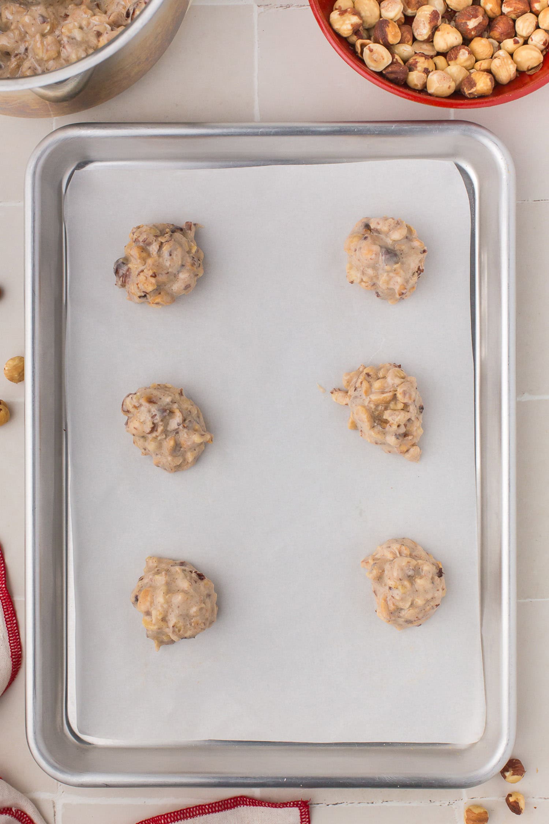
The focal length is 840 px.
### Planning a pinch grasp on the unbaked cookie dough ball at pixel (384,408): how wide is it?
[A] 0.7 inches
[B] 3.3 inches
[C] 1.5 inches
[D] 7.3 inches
C

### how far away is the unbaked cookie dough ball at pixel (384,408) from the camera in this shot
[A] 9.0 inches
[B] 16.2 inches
B

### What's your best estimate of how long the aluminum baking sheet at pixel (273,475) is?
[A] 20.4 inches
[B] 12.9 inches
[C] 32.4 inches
B

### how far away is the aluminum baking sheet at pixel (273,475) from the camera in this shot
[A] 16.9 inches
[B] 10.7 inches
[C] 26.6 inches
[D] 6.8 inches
A

